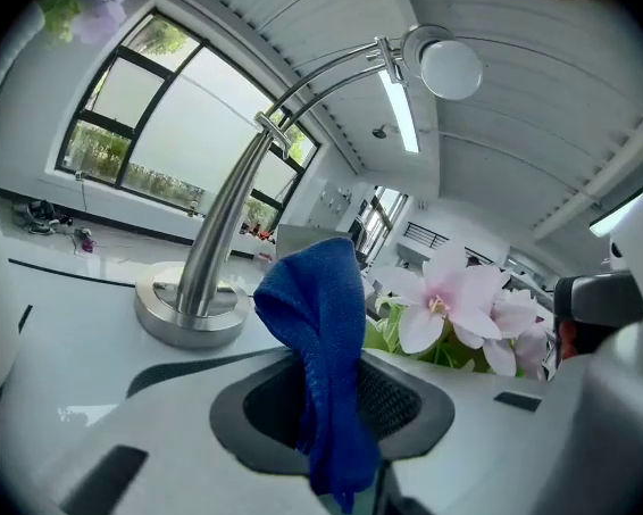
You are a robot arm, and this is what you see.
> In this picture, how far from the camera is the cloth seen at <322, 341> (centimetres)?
8.1
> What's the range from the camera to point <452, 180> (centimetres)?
231.7
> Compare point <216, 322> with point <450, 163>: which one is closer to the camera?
point <216, 322>
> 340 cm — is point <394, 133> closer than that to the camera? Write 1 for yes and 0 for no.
1
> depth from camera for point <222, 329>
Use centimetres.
15.8
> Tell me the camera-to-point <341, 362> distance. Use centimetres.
7.9
